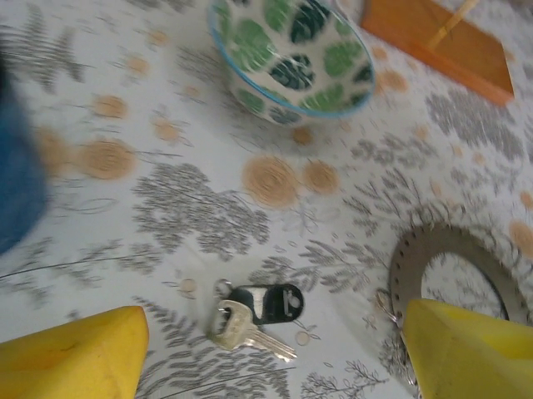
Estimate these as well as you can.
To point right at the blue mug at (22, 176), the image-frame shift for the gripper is up.
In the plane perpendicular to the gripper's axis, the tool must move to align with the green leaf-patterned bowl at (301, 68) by 2.4 centimeters to the right and 5.3 centimeters up.
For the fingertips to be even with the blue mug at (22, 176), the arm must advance 5.5 centimeters.
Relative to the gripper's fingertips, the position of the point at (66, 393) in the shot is lower.
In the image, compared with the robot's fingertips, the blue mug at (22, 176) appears higher.
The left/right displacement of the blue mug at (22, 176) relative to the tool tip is 10.5 centimeters to the left.
